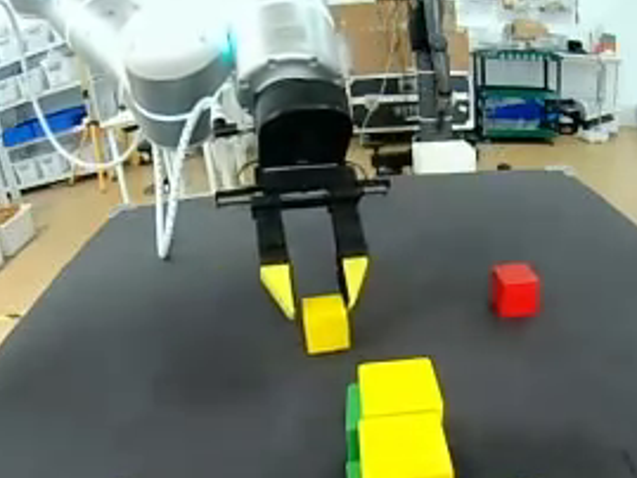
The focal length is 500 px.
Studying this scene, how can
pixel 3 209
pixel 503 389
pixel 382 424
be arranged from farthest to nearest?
1. pixel 3 209
2. pixel 503 389
3. pixel 382 424

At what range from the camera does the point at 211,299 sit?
1.452 feet

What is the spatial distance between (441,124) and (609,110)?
8.479 feet

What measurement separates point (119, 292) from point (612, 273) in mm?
480

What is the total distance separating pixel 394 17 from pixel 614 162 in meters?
2.012

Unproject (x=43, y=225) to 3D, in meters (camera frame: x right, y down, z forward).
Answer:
(-1.991, -0.161, 3.263)

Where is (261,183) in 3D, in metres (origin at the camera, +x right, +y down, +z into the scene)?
(-0.044, -0.043, 0.385)

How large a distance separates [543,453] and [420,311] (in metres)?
0.166

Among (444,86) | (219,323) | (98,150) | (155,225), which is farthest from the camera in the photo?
(98,150)

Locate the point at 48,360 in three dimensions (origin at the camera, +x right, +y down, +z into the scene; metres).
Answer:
(-0.236, 0.097, 0.380)

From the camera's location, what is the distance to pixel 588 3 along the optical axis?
384.2 cm

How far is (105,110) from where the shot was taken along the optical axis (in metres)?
4.042

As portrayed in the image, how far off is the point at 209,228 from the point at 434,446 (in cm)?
48.7

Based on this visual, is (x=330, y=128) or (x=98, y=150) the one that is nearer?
(x=330, y=128)

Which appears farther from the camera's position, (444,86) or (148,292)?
(444,86)

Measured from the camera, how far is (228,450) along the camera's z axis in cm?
27.4

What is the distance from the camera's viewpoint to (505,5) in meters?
3.957

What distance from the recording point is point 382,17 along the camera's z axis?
12.224 feet

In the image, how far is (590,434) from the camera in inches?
9.69

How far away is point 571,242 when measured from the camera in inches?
18.63

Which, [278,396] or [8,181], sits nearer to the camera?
[278,396]

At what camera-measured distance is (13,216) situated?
2940mm

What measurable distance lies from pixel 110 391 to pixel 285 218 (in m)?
0.313
